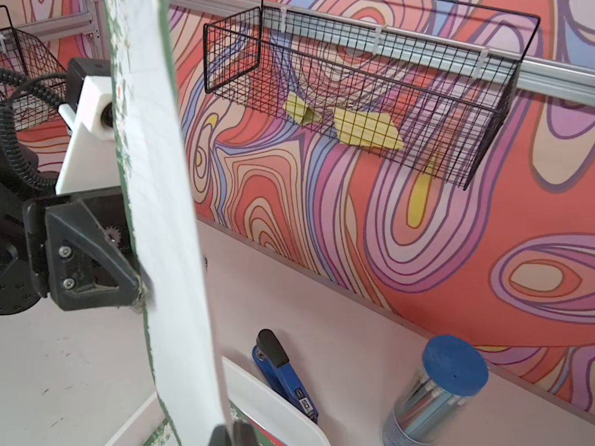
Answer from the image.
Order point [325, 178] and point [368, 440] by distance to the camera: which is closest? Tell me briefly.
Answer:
Point [368, 440] is closer to the camera.
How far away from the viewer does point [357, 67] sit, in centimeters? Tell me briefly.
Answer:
Maybe 60.5cm.
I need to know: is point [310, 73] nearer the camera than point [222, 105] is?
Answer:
Yep
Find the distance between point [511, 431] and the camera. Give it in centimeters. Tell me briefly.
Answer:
Its depth is about 64.6cm.
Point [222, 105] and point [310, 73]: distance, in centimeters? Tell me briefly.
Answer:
approx 22.3cm
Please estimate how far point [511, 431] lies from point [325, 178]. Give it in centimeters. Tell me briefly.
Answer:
It's about 49.3cm.
